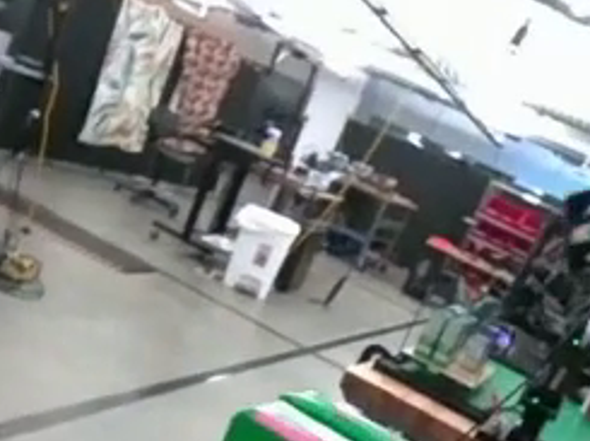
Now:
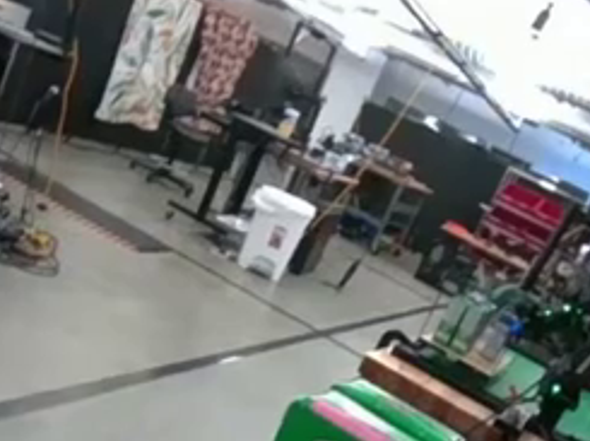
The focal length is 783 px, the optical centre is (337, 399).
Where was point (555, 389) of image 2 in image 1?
[535, 399]
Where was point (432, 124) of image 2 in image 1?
[415, 140]
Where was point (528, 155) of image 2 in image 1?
[512, 169]
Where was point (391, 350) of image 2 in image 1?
[372, 364]
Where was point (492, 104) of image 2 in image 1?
[474, 120]
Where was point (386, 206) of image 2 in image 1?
[371, 222]
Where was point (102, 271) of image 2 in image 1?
[87, 293]
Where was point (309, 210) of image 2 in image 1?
[293, 228]
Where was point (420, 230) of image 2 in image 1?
[405, 245]
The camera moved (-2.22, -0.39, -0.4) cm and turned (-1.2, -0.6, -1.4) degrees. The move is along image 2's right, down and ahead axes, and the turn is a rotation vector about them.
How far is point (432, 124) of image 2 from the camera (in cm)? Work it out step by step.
Same point in image 1: (415, 140)
Lens distortion: small
Corrected for the turn = (415, 140) rotated by (1.2, 0.6, 1.4) degrees = (430, 123)
Disparity in x = 430 - 432 = -2 px, too small to triangulate
Estimated depth: about 535.1 cm
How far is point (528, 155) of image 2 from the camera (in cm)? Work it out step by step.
Same point in image 1: (512, 169)
Lens distortion: small
Corrected for the turn = (512, 169) rotated by (1.2, 0.6, 1.4) degrees = (528, 155)
Disparity in x = 528 - 528 = 0 px, too small to triangulate
Estimated depth: about 518.4 cm
